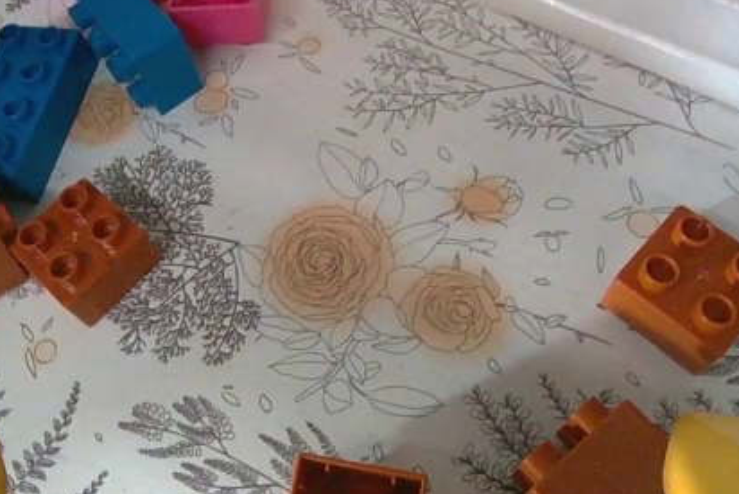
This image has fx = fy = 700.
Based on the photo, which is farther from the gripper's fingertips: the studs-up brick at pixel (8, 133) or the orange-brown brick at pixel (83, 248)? the studs-up brick
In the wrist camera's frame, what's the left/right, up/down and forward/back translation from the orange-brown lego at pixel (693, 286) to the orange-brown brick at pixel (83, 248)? left 6.6 inches, up 0.3 inches and forward 0.9 inches
